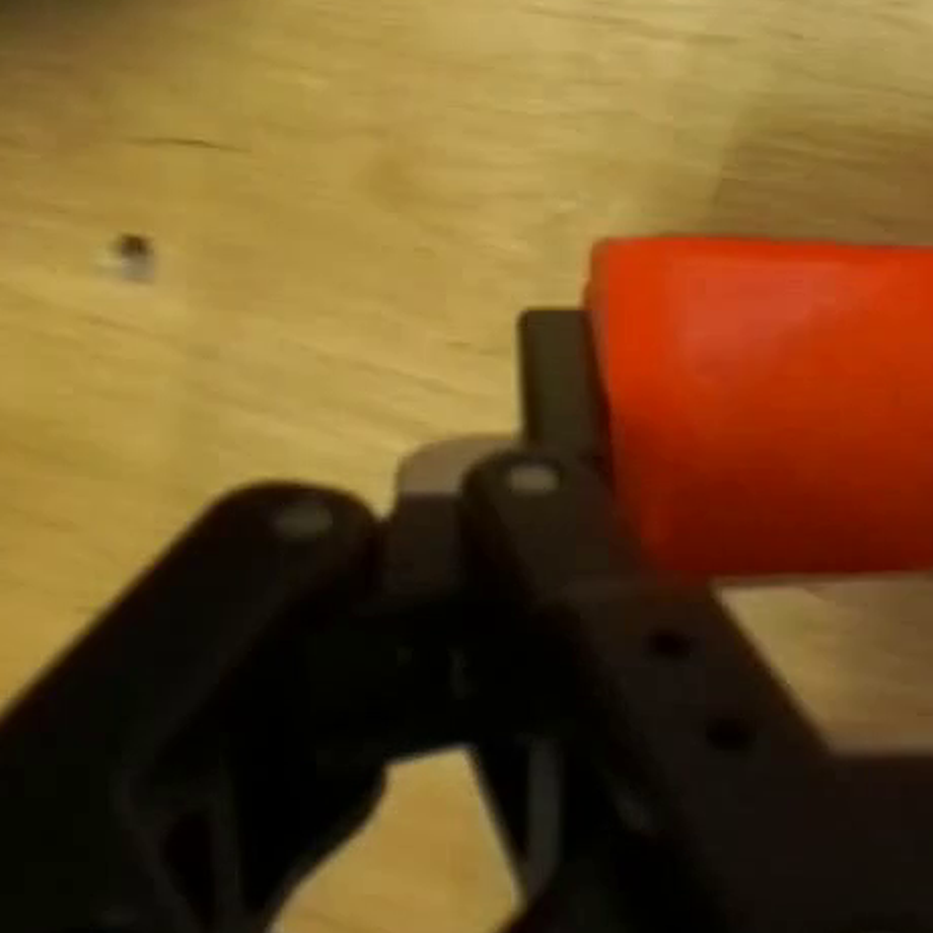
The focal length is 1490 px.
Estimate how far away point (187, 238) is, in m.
0.271
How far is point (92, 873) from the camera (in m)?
0.082
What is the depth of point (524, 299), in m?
0.254
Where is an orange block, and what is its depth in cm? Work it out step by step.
Pixel: (818, 404)
Edges: (803, 241), (815, 576)
Span in the image = √((815 − 803)² + (576 − 241)²) = 335 px
Real span ≈ 3.3 cm
Distance = focal length × real span / span in the image = 1490 × 3.3 / 335 = 14.7 cm
